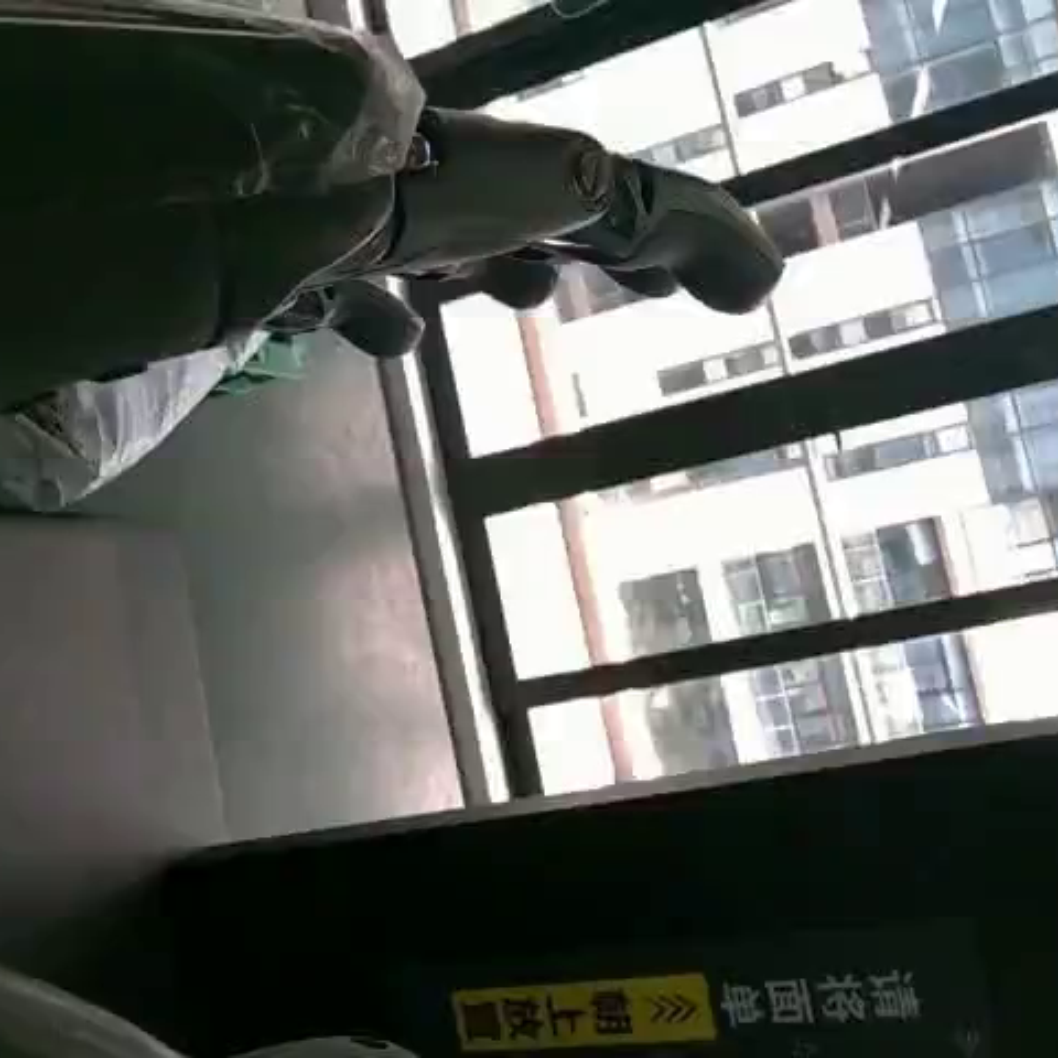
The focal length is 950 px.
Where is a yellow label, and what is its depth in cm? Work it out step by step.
Pixel: (649, 1008)
Endpoints: (457, 1020), (711, 1007)
Size in the image = √((711 − 457)² + (1020 − 1007)²) = 254 px
Real size ≈ 8.9 cm
Distance from the camera = focal length × real size ÷ size in the image = 950 × 8.9 ÷ 254 = 33.3 cm
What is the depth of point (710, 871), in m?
0.306
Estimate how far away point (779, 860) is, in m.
0.300
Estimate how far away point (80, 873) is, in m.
0.332
